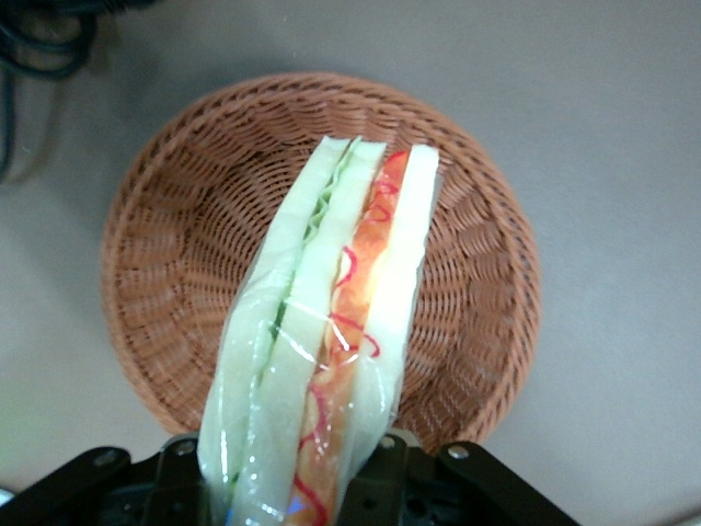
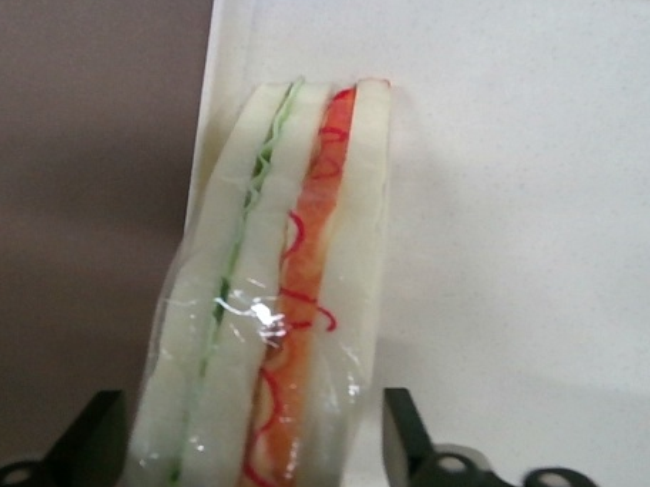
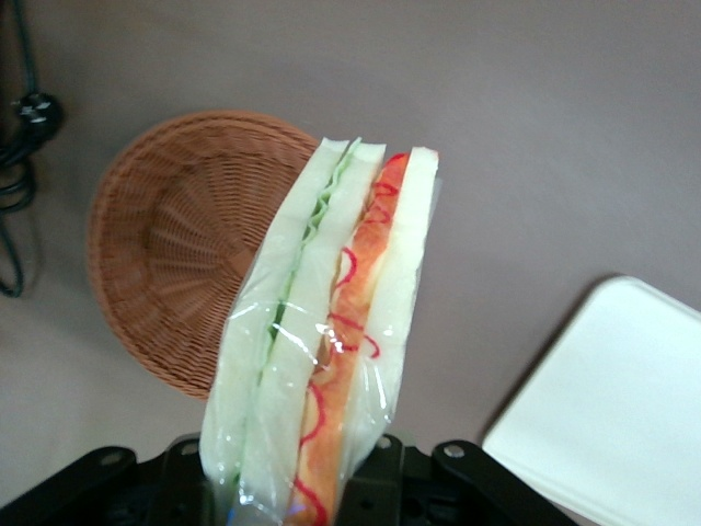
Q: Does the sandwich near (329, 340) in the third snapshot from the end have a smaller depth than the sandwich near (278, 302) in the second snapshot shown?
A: yes
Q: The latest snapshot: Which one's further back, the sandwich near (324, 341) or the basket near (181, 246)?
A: the basket
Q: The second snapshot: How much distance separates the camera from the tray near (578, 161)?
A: ~18.3 cm
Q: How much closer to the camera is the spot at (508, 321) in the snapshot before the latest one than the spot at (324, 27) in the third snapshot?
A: 18.9 cm
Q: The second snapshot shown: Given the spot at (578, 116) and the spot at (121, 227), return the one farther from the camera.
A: the spot at (121, 227)
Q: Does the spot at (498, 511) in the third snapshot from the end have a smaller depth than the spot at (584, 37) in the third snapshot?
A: yes
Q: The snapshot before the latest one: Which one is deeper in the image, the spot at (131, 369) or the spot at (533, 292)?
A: the spot at (131, 369)
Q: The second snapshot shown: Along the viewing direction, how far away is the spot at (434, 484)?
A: ~10.7 cm
